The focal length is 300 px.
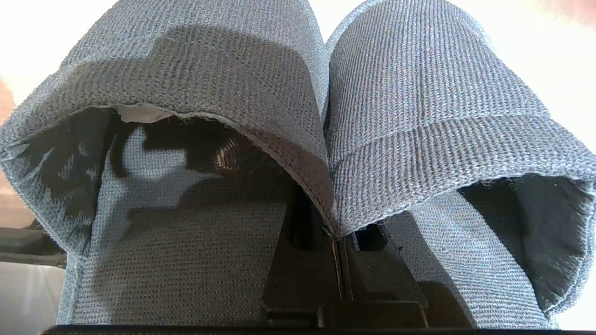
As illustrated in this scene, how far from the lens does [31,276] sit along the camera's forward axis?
27.1 cm
